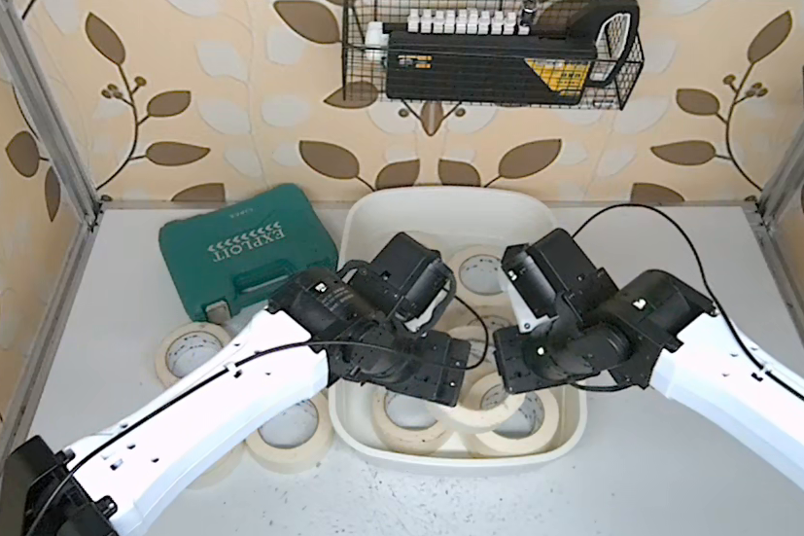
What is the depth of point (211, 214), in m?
1.164
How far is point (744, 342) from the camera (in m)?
0.515
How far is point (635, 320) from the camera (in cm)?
53.4
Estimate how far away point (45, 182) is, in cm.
115.5
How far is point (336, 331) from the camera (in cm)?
52.0
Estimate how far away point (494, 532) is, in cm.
88.0
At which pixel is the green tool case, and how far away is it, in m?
(208, 258), 1.106 m
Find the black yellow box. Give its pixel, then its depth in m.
(574, 50), 0.849 m
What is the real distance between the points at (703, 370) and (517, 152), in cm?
72.7
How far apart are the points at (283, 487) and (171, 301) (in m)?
0.343
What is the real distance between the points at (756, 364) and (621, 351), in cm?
9.1
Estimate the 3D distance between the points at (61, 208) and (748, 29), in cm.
109.9
